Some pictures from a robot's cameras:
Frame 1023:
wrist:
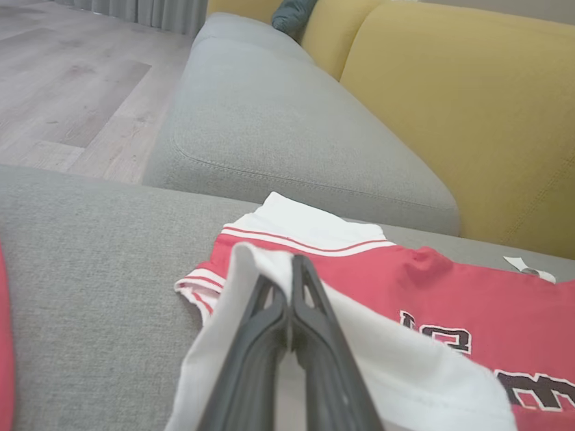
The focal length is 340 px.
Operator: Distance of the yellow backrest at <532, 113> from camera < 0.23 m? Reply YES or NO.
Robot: NO
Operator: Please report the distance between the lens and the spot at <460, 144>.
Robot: 0.720 m
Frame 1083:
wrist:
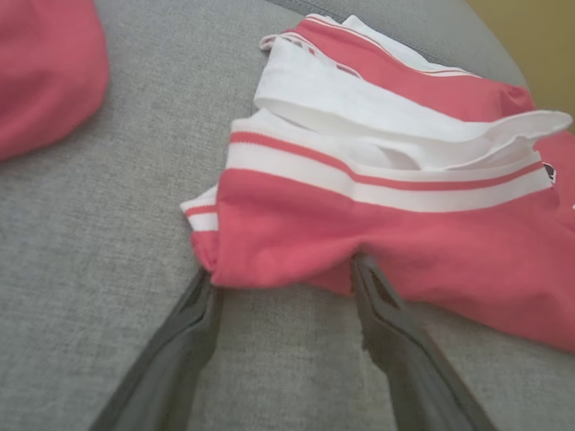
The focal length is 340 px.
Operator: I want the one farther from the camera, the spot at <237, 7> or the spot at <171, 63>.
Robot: the spot at <237, 7>
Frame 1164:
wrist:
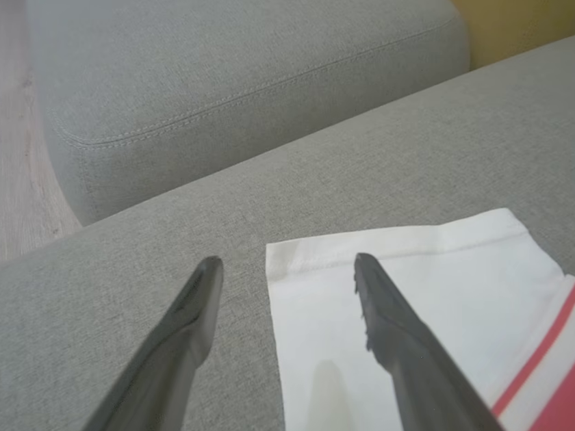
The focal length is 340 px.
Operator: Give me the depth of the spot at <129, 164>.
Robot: 0.331 m
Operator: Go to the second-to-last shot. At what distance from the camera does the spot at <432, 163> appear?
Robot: 0.135 m
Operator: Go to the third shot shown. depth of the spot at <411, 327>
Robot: 0.075 m
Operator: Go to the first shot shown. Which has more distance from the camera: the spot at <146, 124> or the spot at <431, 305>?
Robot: the spot at <146, 124>
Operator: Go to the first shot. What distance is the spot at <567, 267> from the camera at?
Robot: 0.449 m
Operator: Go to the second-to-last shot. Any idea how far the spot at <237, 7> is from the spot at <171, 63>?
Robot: 0.107 m
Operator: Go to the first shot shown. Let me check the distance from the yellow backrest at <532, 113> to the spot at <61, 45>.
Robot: 2.277 m
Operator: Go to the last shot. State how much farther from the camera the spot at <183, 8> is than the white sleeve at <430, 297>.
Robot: 0.251 m
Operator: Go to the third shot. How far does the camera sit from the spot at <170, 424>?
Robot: 0.064 m
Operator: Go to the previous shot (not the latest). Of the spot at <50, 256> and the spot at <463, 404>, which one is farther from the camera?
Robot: the spot at <50, 256>
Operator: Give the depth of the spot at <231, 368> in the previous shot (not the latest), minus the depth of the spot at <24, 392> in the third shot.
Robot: -0.059 m
